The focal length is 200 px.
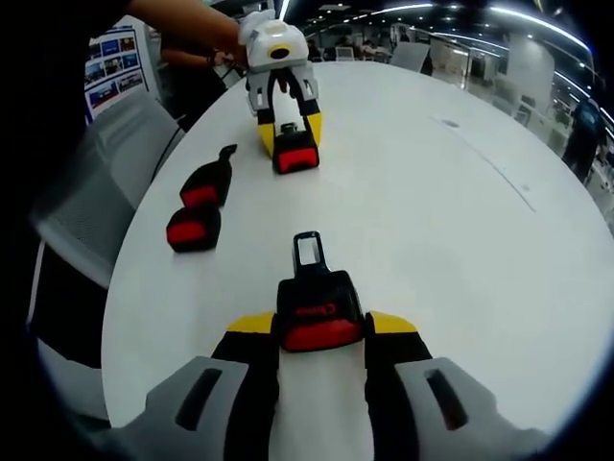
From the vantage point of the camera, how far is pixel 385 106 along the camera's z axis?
1.360ft

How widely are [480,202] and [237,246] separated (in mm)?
286

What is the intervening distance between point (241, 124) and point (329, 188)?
0.33m

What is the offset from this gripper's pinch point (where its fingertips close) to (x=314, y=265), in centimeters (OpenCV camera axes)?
(-0.3, -3.5, 1.5)

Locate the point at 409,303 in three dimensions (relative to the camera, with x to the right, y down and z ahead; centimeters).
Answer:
(7.2, 5.7, 13.3)

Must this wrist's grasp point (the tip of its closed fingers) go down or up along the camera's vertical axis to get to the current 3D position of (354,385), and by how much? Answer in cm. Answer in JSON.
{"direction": "down", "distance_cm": 4.1}

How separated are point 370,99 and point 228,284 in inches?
21.29

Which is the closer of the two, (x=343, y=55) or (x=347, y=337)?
(x=347, y=337)

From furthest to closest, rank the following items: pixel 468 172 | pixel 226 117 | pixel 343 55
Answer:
pixel 343 55 → pixel 226 117 → pixel 468 172

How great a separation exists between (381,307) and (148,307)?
8.63 inches

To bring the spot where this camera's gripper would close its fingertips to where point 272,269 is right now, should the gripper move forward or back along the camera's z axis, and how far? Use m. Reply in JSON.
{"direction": "forward", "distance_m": 0.040}

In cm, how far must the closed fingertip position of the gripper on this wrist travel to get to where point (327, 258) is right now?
5.5

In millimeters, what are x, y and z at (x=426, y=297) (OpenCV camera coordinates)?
(88, 55, 133)

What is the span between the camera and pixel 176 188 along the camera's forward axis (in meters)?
0.27

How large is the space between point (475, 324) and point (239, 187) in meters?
0.29

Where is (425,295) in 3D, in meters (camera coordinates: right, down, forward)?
(0.087, 0.053, 0.135)

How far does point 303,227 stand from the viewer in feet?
0.63

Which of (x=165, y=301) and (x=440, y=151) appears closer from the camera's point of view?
(x=165, y=301)

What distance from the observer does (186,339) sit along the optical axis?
0.13m

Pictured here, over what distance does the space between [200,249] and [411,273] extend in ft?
0.64

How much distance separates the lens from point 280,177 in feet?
0.81

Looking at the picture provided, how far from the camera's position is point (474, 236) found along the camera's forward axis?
161 mm

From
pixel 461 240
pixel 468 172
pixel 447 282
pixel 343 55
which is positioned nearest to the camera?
pixel 447 282

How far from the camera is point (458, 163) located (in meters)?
0.24

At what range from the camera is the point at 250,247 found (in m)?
0.18

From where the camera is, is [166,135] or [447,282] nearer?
[447,282]

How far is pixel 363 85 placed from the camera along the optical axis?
1.860ft
